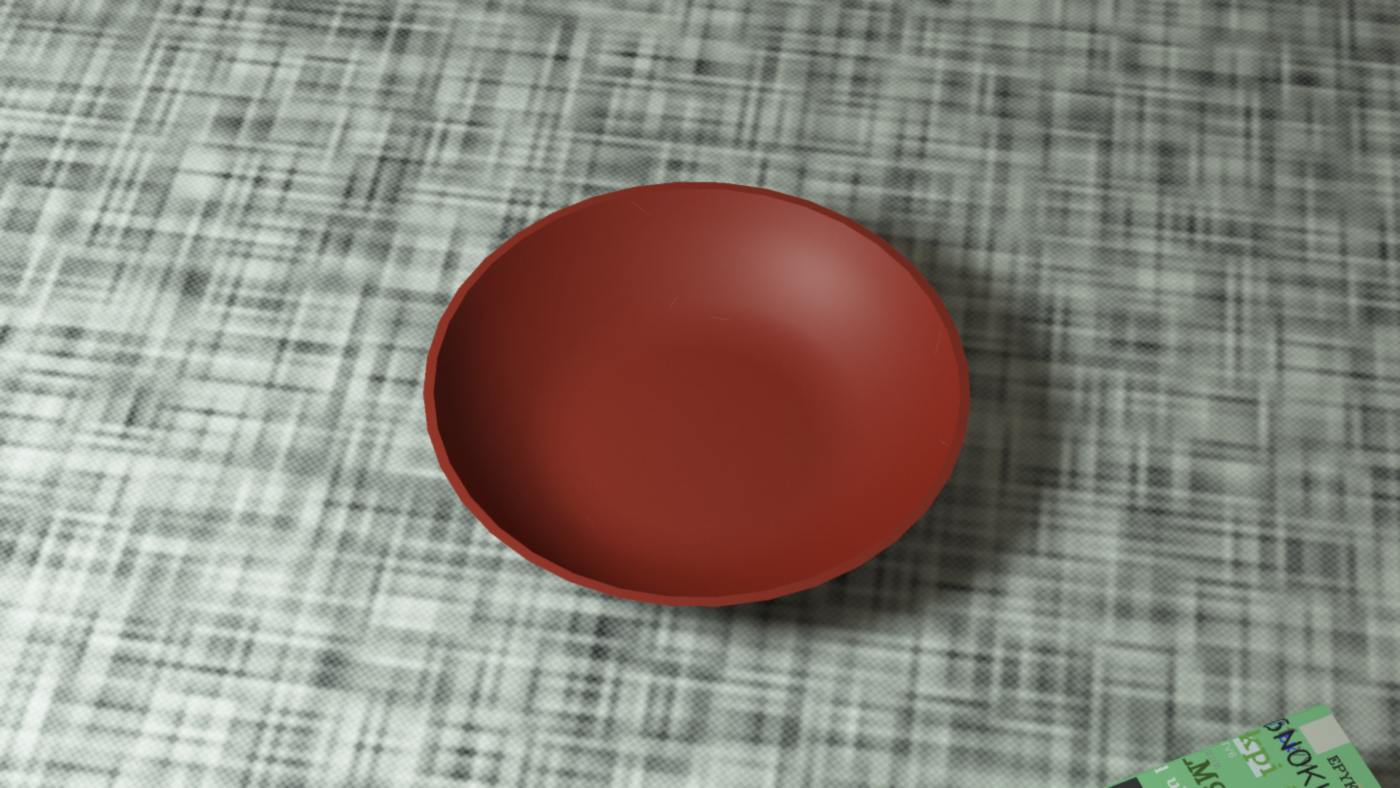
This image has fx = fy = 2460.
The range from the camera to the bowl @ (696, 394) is 75cm.
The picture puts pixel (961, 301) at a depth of 78cm.
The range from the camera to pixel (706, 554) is 71cm.
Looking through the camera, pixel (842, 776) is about 67cm away.
